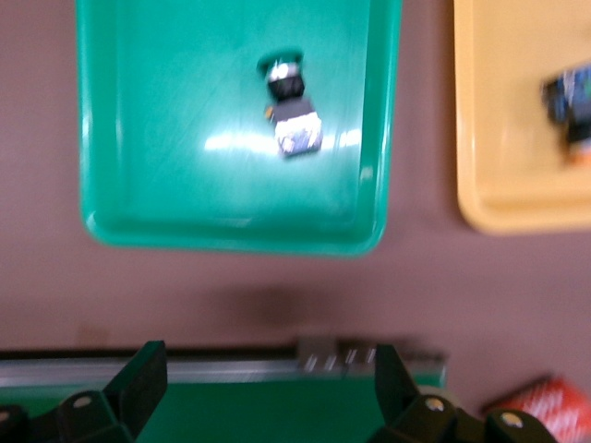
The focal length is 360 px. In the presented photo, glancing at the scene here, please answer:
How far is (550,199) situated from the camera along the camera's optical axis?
31.5 cm

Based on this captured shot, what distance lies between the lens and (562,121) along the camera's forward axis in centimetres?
30.8

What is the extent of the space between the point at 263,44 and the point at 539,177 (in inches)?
10.56

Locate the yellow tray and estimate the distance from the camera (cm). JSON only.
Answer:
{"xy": [499, 218], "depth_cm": 29.7}

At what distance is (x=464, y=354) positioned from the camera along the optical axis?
1.093 feet

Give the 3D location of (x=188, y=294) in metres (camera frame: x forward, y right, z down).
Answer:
(0.325, -0.099, 0.066)

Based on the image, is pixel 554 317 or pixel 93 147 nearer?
pixel 93 147

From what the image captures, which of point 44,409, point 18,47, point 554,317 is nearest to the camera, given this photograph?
point 44,409

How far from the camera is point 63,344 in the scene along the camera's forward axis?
1.083 feet

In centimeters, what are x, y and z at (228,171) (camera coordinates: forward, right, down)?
(31.3, -6.1, -4.5)

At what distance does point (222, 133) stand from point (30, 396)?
24.9cm

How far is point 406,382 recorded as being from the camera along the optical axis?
11.7 centimetres

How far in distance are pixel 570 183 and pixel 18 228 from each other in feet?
1.624

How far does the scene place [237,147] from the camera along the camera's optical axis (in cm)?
31.1

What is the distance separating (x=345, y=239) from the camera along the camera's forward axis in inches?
12.07

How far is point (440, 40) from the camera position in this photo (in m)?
0.301

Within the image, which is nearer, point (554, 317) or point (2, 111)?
point (2, 111)

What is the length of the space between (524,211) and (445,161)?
0.079 meters

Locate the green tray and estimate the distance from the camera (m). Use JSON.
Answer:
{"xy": [230, 235], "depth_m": 0.303}
